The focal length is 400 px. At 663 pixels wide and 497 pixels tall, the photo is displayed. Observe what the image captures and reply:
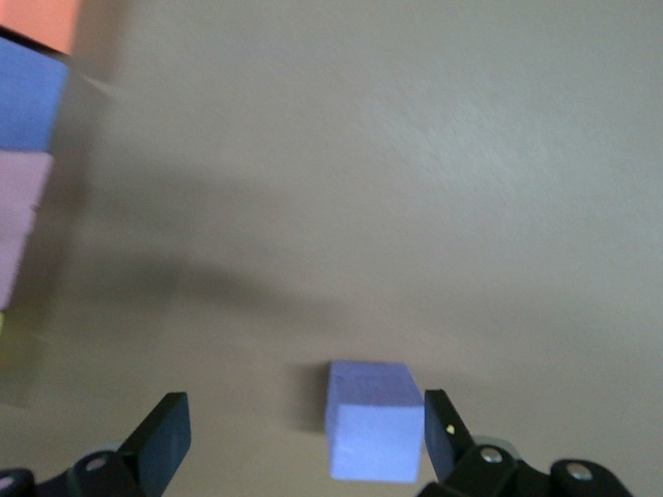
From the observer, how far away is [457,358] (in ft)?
1.046

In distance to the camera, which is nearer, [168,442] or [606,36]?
[168,442]

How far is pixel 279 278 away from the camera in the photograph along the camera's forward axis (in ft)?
0.970

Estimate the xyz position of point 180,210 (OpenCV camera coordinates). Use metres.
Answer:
(-0.107, -0.028, 0.281)

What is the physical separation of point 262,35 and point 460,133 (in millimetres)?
148

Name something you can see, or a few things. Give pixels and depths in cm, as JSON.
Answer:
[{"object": "loose purple block", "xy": [375, 419], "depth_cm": 26.4}]

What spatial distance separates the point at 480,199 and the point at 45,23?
295mm

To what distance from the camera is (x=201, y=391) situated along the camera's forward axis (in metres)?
0.313

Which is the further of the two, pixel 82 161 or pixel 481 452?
pixel 82 161

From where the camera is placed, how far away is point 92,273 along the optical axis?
0.943 feet

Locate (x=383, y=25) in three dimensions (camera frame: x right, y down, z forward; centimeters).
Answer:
(3.3, -14.8, 26.2)

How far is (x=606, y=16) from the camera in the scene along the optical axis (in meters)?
0.268

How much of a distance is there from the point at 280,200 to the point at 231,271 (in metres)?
0.064

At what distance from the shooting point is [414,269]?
300mm

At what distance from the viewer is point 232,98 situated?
0.874 ft

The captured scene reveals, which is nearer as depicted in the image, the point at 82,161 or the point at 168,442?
the point at 168,442

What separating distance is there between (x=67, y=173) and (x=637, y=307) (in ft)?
1.440

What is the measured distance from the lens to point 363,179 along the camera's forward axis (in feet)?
0.928
